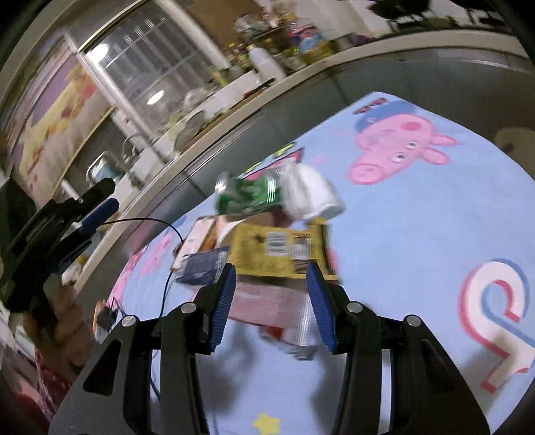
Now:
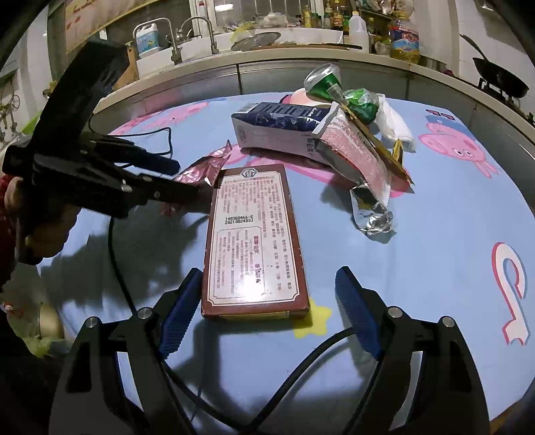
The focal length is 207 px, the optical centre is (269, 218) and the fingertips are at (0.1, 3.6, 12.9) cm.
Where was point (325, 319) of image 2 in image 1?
[277, 425]
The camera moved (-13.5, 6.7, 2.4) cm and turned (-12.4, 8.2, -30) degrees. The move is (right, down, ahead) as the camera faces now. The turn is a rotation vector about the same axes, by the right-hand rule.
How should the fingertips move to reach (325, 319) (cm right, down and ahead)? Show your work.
In image 1: (277, 425)
Lens distortion: too large to triangulate
Estimated depth ≈ 11.3 cm
Right of the camera ≈ 3.5 cm
Down from the camera ≈ 6.2 cm
From the fingertips = (right, down, depth) − fingertips = (3.5, 6.2, 11.3) − (0.1, 3.6, 12.9) = (3.4, 2.6, -1.6) cm
Between the fingers? no
